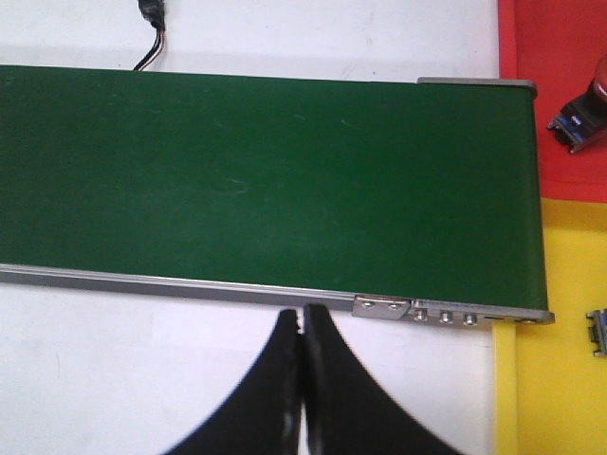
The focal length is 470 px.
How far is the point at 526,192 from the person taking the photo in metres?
0.292

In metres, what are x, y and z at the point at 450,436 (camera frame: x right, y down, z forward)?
(0.098, 0.144, 0.308)

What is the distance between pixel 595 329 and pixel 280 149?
9.67 inches

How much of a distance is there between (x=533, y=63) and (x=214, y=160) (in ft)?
0.942

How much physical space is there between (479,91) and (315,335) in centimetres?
27.4

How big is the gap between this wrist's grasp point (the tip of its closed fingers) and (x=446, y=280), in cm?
17.9

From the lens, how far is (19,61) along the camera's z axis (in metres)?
0.438

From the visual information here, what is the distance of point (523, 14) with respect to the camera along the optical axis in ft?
1.379

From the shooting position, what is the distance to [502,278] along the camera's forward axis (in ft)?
0.898

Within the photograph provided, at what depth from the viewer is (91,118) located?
33.0 cm

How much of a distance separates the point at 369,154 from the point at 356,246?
0.209 feet

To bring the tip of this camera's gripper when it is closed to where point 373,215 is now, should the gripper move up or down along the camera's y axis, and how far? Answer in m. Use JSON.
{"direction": "up", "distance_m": 0.033}

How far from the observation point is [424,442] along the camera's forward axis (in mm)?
62

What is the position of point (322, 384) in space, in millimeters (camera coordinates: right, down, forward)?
(4, 28, 80)

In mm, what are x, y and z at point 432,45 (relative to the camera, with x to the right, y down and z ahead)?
(117, -151, 416)

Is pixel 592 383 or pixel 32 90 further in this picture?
pixel 32 90

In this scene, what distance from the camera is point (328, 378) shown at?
80 millimetres

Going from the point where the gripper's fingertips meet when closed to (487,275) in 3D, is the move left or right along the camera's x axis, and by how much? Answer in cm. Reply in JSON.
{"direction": "right", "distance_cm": 10.7}

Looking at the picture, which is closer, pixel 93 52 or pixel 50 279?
pixel 50 279

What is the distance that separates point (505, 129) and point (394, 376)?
0.182 m

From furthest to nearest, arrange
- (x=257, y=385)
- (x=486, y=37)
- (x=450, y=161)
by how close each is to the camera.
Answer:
(x=486, y=37) → (x=450, y=161) → (x=257, y=385)

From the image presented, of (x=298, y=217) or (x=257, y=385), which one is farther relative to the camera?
(x=298, y=217)

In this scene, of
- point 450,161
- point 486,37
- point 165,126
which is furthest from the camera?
point 486,37

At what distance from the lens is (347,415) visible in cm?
7.0

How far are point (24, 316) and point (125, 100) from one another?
180 mm

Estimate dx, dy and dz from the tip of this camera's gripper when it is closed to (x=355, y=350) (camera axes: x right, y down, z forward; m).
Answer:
(0.036, 0.062, 0.213)

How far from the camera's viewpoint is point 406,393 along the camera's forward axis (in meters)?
0.318
